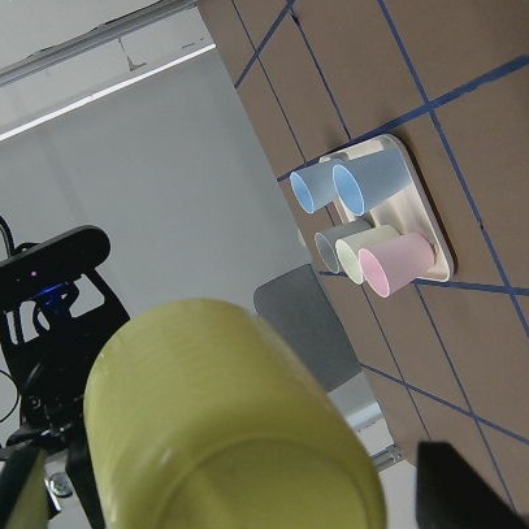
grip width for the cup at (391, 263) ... 66 mm
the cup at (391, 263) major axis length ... 101 mm
